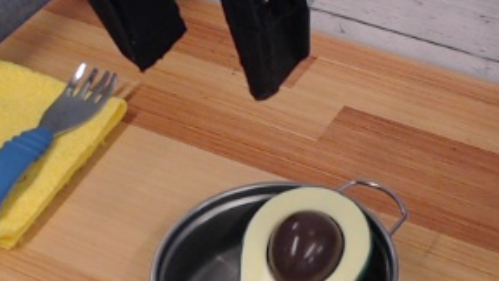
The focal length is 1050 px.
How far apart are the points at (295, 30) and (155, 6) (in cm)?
5.7
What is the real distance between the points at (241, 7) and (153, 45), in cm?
7.0
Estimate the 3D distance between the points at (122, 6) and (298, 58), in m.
0.06
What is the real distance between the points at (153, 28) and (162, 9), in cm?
0.8
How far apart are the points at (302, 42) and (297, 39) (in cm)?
0.2
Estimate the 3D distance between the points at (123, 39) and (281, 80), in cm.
6.0
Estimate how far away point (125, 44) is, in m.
0.37
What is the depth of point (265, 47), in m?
0.33
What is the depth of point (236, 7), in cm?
32.1
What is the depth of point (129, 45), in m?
0.37
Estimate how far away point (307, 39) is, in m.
0.35
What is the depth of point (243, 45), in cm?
33.3
